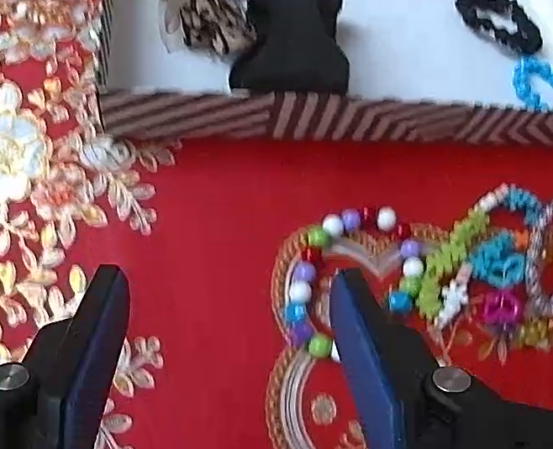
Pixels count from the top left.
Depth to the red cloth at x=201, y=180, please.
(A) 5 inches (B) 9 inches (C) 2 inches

(B)

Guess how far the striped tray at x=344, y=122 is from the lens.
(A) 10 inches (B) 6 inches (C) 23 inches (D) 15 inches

(A)

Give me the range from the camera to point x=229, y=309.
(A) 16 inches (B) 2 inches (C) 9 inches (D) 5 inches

(C)

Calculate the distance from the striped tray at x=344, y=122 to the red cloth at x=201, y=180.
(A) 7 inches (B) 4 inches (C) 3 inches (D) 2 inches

(C)

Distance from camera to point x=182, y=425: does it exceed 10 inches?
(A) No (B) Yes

(A)

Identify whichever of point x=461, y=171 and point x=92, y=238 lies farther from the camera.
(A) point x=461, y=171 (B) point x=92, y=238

(A)

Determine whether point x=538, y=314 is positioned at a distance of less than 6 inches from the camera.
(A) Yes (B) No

(B)

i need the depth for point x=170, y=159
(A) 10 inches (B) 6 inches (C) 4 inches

(A)

